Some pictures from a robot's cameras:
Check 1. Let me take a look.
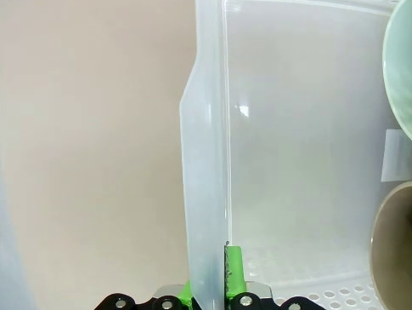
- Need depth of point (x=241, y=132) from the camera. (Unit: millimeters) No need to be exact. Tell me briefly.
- About 245 mm from the camera.
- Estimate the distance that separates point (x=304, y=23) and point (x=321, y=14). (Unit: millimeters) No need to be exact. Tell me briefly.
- 17 mm or so.
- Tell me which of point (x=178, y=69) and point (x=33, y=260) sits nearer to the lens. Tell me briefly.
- It looks like point (x=178, y=69) is nearer.
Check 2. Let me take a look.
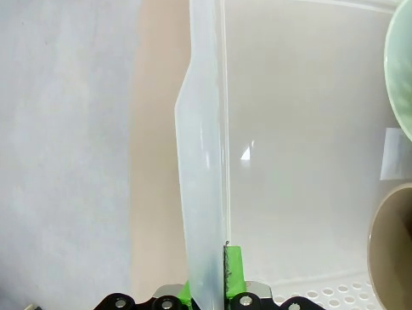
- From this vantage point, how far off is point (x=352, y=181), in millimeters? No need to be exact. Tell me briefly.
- Depth: 241 mm.
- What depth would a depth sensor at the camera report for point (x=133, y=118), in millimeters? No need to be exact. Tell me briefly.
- Somewhere near 325 mm.
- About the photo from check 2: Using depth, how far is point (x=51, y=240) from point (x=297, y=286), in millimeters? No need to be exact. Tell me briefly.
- I'd say 2170 mm.
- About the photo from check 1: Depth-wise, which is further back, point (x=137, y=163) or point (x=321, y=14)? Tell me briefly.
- That's point (x=137, y=163).
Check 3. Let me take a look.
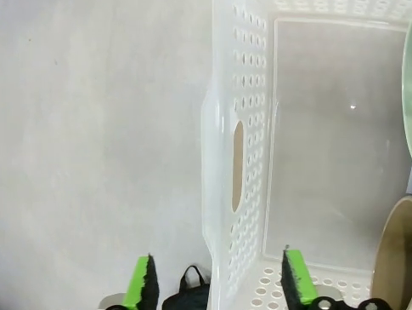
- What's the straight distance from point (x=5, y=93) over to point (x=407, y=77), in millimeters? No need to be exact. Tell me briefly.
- They're about 2140 mm apart.
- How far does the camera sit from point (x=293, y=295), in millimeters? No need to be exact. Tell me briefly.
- The depth is 115 mm.
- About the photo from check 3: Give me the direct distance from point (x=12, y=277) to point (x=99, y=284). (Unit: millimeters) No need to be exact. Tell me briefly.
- I'd say 1322 mm.
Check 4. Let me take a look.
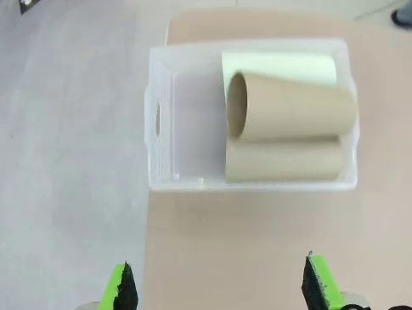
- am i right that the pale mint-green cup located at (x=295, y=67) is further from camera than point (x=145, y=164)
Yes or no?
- no
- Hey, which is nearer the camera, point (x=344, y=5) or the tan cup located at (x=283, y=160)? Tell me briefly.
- The tan cup located at (x=283, y=160) is the nearer one.
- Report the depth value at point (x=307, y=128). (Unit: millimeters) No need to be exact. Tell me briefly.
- Approximately 357 mm.
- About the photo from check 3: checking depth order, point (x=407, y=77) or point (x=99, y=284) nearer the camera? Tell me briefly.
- Going with point (x=407, y=77).
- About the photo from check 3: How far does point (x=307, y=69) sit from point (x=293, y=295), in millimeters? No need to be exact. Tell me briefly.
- I'd say 144 mm.
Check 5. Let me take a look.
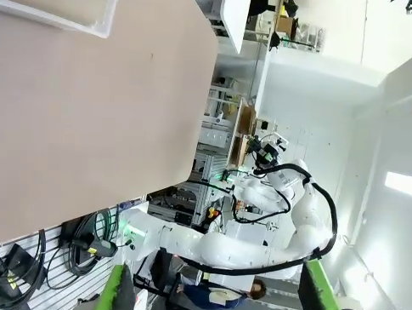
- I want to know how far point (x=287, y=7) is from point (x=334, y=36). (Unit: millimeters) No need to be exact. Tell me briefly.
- Estimated: 1047 mm.
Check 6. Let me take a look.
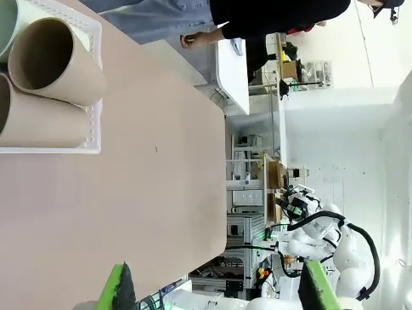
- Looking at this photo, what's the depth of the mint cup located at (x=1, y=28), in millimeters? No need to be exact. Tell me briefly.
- I'd estimate 323 mm.
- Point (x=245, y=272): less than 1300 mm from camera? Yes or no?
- no
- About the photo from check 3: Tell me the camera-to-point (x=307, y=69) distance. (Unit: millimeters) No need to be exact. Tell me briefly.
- 194 mm or so.
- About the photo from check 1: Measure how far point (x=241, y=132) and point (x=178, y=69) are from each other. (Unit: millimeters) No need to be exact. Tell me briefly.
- I'd say 81 mm.
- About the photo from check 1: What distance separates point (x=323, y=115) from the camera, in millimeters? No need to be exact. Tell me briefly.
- 236 mm.
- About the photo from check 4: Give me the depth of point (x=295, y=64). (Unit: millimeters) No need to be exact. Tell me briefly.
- Estimated at 416 mm.
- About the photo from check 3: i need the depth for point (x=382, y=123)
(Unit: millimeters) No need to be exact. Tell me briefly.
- Close to 182 mm.
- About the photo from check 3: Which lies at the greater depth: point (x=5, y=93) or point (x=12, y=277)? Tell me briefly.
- Point (x=12, y=277) is the farther one.
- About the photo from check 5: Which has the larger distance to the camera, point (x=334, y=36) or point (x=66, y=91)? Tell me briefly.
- point (x=334, y=36)
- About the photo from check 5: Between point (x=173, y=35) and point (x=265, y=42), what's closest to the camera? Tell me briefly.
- Point (x=173, y=35) is closer to the camera.
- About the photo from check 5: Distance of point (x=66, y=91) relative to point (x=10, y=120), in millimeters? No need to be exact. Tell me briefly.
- My estimate is 115 mm.
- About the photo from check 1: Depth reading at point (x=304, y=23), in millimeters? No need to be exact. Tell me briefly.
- 224 mm.
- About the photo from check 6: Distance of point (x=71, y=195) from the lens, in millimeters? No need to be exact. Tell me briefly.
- It's roughly 477 mm from the lens.
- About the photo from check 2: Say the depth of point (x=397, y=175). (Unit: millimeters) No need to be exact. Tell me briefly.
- It's 229 mm away.
